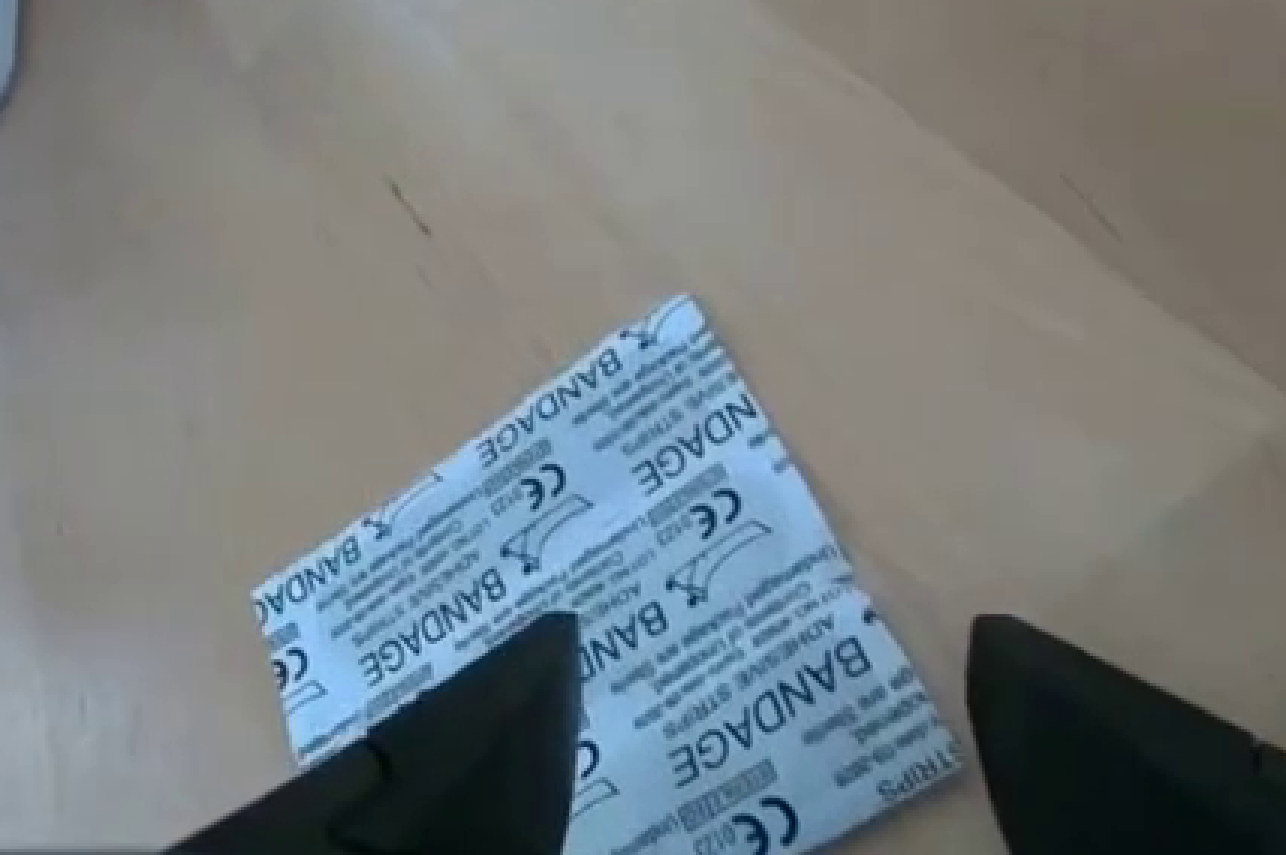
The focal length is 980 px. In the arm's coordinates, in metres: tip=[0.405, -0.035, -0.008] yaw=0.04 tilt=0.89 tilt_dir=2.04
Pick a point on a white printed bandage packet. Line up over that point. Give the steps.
White printed bandage packet: pixel (621, 513)
Where the gripper would land: (813, 675)
Gap right in the image ≈ -0.028 m
Gap up in the image ≈ 0.026 m
Image right, in the arm's axes = (cos(yaw), sin(yaw)) = (cos(0.04), sin(0.04)) = (0.999, 0.040)
Image up, in the arm's axes = (-sin(yaw), cos(yaw)) = (-0.040, 0.999)
Move = gap right × image right + gap up × image up = -0.028 × (0.999, 0.040) + 0.026 × (-0.040, 0.999) = (-0.029, 0.025) m
Goal = tip + move = (0.405, -0.035) + (-0.029, 0.025) = (0.376, -0.010) m
Length of the move = √((-0.029)² + 0.025²) = 0.038 m
Lined up before moving (within 0.02 m)? 0.038 ≥ 0.02, so no
